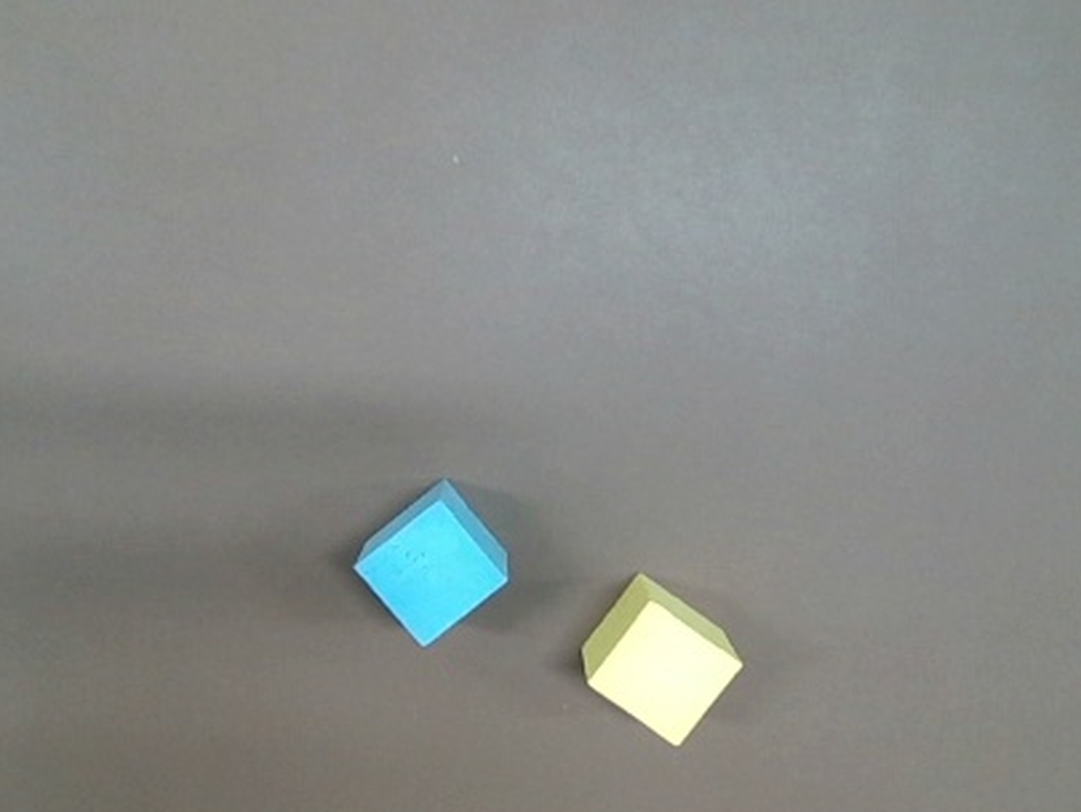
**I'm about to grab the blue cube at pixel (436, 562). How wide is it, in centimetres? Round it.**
The width of the blue cube at pixel (436, 562) is 7 cm.

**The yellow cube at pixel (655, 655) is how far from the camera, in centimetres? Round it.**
From the viewpoint of this photo, the yellow cube at pixel (655, 655) is 56 cm away.

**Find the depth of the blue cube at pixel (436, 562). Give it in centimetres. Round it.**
The distance from the camera to the blue cube at pixel (436, 562) is 56 cm.

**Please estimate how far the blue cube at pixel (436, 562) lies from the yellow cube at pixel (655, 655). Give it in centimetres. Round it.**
The real-world distance between the blue cube at pixel (436, 562) and the yellow cube at pixel (655, 655) is approximately 13 cm.

